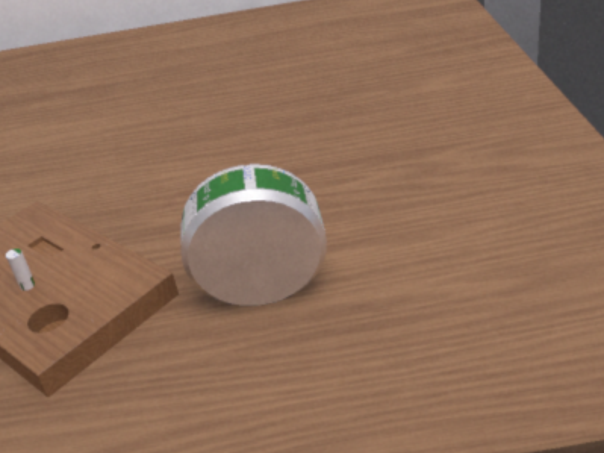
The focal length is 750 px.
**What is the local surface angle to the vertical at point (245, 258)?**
0°

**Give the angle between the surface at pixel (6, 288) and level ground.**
0°

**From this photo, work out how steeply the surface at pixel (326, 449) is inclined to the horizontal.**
0°

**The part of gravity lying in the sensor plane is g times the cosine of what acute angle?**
37°

